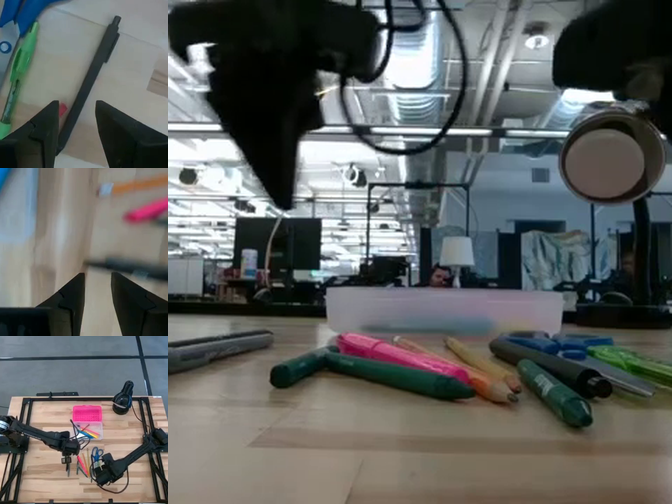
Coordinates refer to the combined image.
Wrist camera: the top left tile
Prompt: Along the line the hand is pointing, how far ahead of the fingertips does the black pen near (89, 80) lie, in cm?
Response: 4.9 centimeters

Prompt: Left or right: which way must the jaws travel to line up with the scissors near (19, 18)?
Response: left

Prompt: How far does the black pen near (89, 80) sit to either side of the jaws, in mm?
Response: 16 millimeters right

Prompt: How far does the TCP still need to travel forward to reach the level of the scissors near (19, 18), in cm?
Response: 5.6 centimeters

